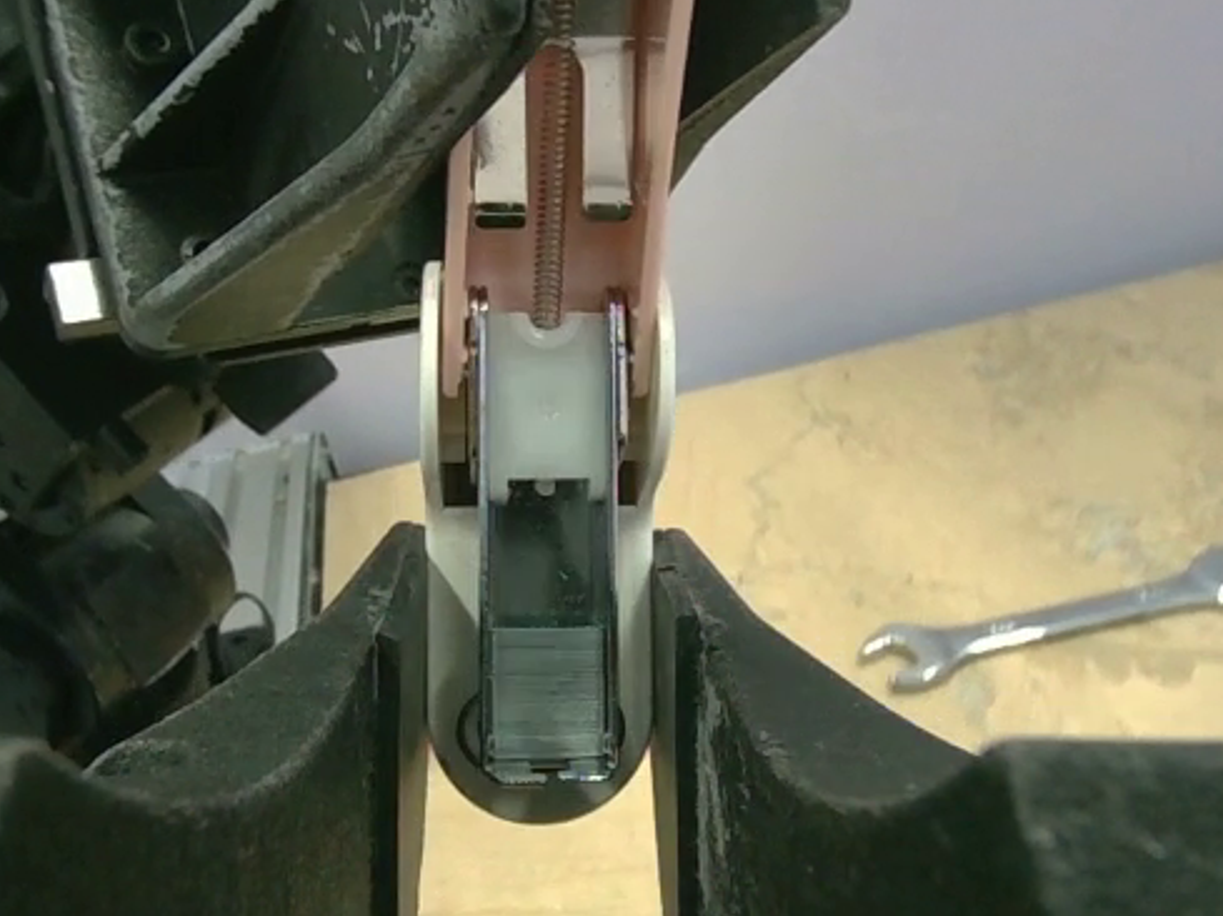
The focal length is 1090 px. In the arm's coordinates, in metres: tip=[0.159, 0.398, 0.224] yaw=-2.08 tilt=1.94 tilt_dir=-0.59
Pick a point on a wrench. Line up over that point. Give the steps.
Wrench: pixel (1209, 584)
Where the gripper would land: below the image
Gap right in the image ~ 0.213 m
Gap up in the image ~ 0.203 m
Image right, in the arm's axes = (cos(yaw), sin(yaw)) = (cos(-2.08), sin(-2.08)) = (-0.487, -0.873)
Image up, in the arm's axes = (-sin(yaw), cos(yaw)) = (0.873, -0.487)
Move = gap right * image right + gap up * image up = 0.213 * (-0.487, -0.873) + 0.203 * (0.873, -0.487) = (0.073, -0.285) m
Target = tip + move = (0.159, 0.398) + (0.073, -0.285) = (0.232, 0.113) m
Length of the move = sqrt(0.073**2 + (-0.285)**2) = 0.294 m
Lined up to begin with (within 0.02 m)? 0.294 >= 0.02, so no
